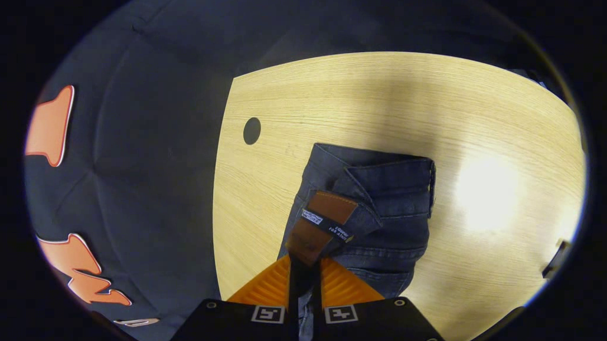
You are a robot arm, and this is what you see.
Operator: Work out which of the surface at x=427, y=154 and the black cloth wall located at x=158, y=153 is closer to the camera. Reply in plain English.
Robot: That's the surface at x=427, y=154.
Operator: If I'm looking through this camera, how far away is the surface at x=342, y=285, in cm? Reply in plain English.
Robot: I'd say 9.2cm.
Operator: What's the camera's distance to the surface at x=259, y=148, in cm? Reply in plain English.
Robot: The camera is 34.8cm from the surface at x=259, y=148.
Operator: I'd like the distance from the camera to the surface at x=271, y=64. (Unit: cm) Reply in plain English.
Robot: The surface at x=271, y=64 sits about 46.8cm away.
Operator: Okay, the surface at x=365, y=160 versus the surface at x=333, y=209: which one's closer to the camera? Reply in plain English.
Robot: It looks like the surface at x=333, y=209 is nearer.
Operator: If you stretched a string from the black cloth wall located at x=158, y=153 straight to the surface at x=427, y=154, how long would it be, in cm? Reply in plain English.
Robot: roughly 51.5cm
Operator: Say the depth of the surface at x=234, y=217. (Unit: cm) Reply in plain English.
Robot: 40.9cm.
Operator: Between the surface at x=271, y=64 and the surface at x=234, y=217, how far is it, in cm? Reply in plain English.
Robot: It's about 48.5cm.
